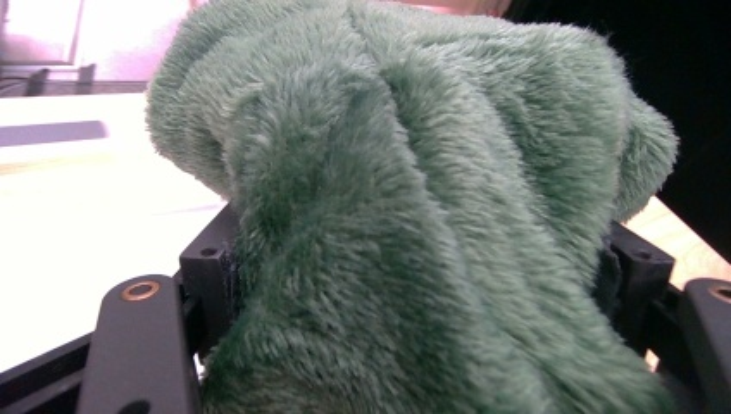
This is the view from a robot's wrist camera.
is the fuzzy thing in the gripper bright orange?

no, it's green

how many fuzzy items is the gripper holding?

just one

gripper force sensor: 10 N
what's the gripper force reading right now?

the gripper force reads 10 N.

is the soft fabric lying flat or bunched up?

it's bunched up between the gripper's jaws.

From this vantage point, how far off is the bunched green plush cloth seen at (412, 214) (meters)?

0.062 meters

